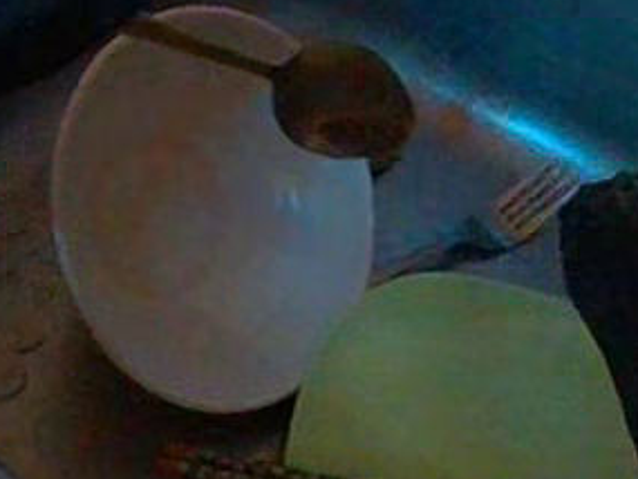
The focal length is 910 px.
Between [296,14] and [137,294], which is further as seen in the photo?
[296,14]

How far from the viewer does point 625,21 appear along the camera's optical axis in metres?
0.42

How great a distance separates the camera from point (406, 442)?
374mm

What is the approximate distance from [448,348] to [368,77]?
140 millimetres

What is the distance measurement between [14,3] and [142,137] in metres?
0.17

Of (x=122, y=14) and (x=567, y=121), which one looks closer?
(x=122, y=14)

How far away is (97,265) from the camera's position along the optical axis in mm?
334

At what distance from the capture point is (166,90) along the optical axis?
0.36 meters

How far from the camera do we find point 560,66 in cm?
45.4

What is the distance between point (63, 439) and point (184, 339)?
0.06m

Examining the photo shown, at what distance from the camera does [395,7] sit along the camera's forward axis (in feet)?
1.56

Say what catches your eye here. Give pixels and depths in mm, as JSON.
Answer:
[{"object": "light green plate", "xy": [491, 437], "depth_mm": 380}, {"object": "white bowl", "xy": [213, 224], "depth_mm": 386}, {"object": "metal spoon", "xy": [348, 99], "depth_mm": 313}]

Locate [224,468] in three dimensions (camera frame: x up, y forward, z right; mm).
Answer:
(-85, 351, -36)

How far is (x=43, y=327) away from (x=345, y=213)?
14.4cm

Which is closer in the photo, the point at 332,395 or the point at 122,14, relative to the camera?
the point at 122,14

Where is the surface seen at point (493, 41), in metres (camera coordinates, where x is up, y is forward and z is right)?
(0.102, 0.463, 0.090)

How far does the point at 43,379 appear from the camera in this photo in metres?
0.38

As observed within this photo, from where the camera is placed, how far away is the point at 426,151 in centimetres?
48.3
